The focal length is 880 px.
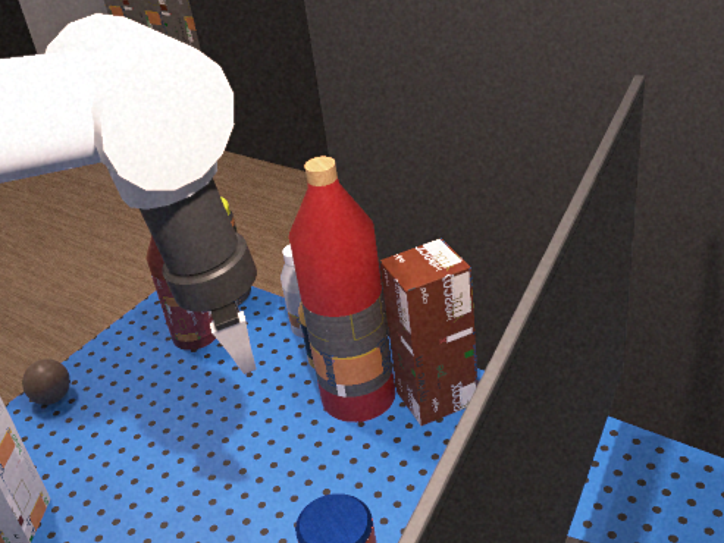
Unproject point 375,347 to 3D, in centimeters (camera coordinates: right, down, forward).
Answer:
(1.4, 8.2, 94.6)

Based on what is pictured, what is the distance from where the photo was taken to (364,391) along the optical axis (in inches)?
38.19

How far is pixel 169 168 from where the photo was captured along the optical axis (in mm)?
612

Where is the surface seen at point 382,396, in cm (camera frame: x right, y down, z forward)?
(2.3, 14.2, 99.0)

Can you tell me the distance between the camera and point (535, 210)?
1.33 m

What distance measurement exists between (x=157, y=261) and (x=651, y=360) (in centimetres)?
76.8

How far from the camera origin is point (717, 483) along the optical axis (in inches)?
34.40

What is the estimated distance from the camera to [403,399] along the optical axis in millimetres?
1012

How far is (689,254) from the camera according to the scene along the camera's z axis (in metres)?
1.22

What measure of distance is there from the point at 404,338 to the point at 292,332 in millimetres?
253

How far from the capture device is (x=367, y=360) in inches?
37.32

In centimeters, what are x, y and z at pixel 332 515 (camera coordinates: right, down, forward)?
(-2.5, 20.7, 74.2)

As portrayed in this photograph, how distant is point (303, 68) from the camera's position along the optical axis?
254.6cm

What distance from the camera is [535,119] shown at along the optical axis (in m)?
1.24
